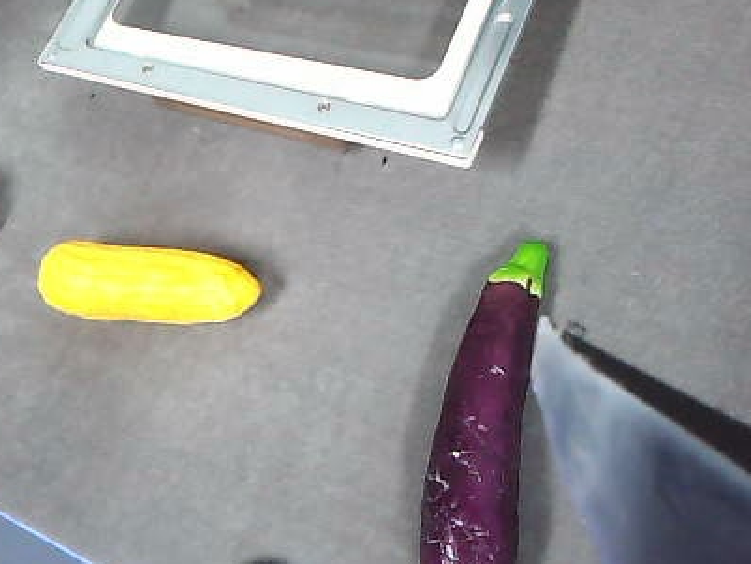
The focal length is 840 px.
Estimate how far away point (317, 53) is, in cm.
51.8
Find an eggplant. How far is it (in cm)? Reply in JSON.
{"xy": [469, 504], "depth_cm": 34.9}
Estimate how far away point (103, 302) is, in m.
0.460
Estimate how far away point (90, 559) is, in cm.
44.2
